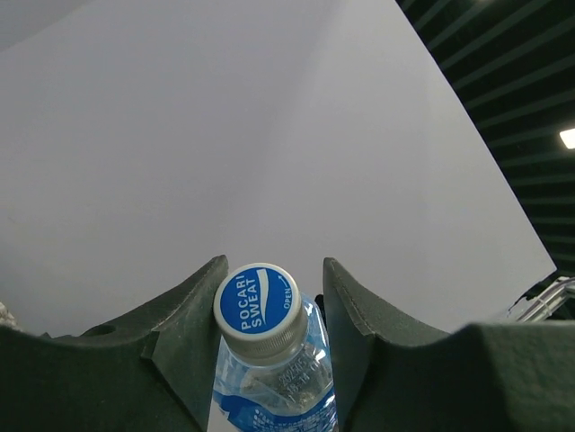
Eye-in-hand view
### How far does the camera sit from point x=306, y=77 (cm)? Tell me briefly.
Approximately 69.4 centimeters.

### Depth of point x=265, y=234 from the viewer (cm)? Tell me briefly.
About 70.4 centimeters from the camera.

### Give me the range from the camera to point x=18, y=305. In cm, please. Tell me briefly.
Point x=18, y=305 sits about 62.9 centimeters away.

